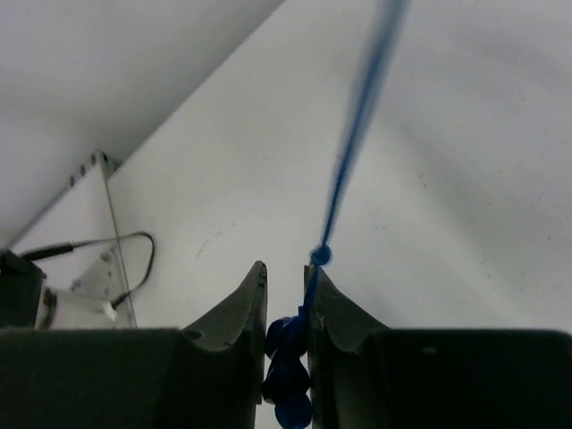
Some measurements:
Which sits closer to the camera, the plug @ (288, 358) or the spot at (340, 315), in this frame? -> The spot at (340, 315)
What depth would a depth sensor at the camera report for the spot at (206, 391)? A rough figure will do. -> Roughly 5 cm
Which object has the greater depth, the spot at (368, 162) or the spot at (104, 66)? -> The spot at (104, 66)
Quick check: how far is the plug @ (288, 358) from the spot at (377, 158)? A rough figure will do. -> Roughly 26 cm
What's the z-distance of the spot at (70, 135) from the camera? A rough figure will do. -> Roughly 61 cm
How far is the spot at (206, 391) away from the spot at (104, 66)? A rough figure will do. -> Roughly 64 cm
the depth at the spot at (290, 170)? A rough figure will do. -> Roughly 38 cm
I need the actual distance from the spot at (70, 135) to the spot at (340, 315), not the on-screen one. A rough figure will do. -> Roughly 67 cm
